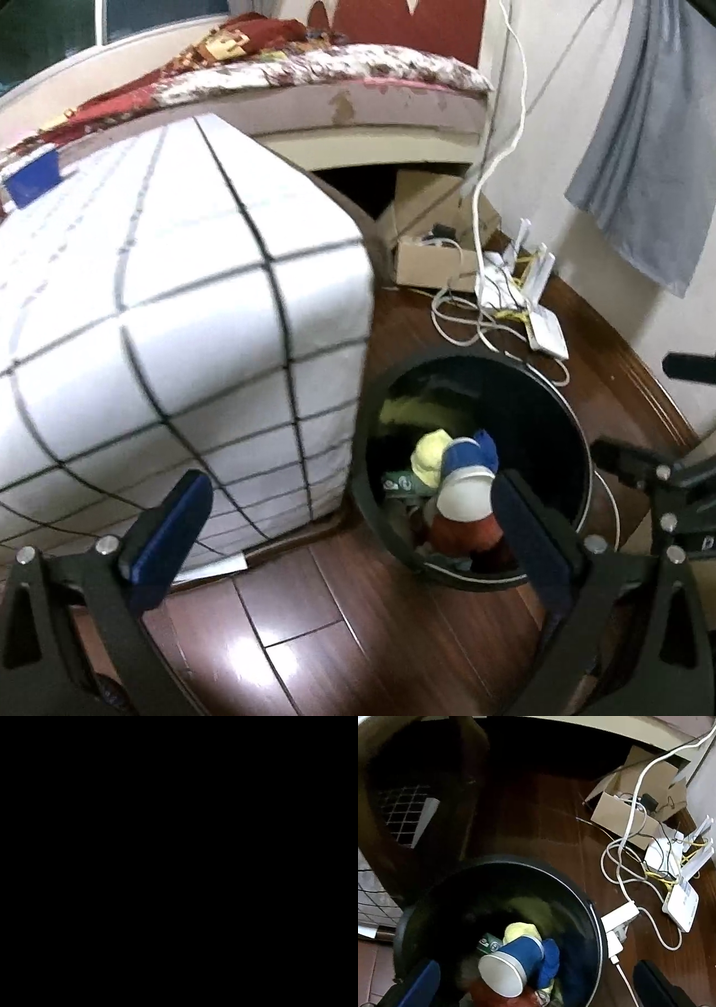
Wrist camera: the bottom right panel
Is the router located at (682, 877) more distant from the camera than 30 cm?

Yes

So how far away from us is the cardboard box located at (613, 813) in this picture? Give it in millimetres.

667

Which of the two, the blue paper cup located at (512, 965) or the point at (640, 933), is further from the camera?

point at (640, 933)

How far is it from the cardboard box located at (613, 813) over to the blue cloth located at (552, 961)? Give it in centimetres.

48.4

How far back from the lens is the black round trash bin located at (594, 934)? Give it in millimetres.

257

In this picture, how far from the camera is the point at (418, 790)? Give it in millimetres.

616

